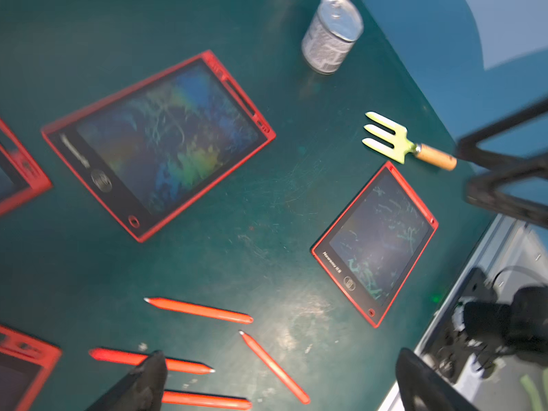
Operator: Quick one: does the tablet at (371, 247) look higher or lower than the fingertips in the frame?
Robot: higher
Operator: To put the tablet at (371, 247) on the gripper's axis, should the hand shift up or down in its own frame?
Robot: down
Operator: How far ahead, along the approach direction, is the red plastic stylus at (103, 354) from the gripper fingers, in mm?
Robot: 81
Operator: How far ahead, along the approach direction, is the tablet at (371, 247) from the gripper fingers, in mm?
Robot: 237
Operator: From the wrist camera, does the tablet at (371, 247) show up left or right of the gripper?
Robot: right
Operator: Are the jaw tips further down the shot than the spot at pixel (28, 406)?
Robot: no
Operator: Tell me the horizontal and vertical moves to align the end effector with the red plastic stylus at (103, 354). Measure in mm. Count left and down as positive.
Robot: 169, 114
